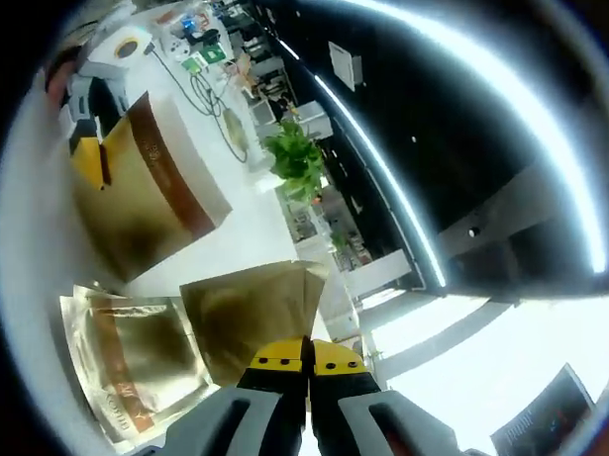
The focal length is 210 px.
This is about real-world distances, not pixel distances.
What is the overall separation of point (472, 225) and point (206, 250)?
10.242 ft

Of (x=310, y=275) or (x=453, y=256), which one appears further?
(x=453, y=256)

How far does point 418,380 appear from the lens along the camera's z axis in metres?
1.332

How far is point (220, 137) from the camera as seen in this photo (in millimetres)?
647

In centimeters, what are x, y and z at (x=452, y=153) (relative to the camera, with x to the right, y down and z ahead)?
(187.1, -98.9, 208.9)

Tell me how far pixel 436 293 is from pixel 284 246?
15.076 feet

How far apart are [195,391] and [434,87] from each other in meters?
2.961

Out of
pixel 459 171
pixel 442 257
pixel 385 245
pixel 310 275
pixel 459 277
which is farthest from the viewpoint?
pixel 385 245

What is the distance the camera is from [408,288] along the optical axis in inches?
206.70

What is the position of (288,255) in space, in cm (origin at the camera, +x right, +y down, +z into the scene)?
(-6.9, 12.1, 91.0)

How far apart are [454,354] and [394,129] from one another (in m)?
3.382

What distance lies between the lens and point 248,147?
2.978 feet

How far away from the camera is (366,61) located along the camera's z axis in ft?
8.451

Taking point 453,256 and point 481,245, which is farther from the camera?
point 453,256

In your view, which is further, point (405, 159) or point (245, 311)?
point (405, 159)

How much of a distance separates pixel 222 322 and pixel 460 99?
2633 millimetres

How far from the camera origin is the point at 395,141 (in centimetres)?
320.8

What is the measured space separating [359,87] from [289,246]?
12.280ft

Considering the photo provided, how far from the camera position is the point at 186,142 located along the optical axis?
13.3 cm

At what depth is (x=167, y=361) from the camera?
0.137 m

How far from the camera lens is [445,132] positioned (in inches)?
79.23

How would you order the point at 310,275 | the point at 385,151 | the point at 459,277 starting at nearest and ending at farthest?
the point at 310,275
the point at 459,277
the point at 385,151

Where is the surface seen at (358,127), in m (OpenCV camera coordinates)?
(1.102, -2.121, 3.915)
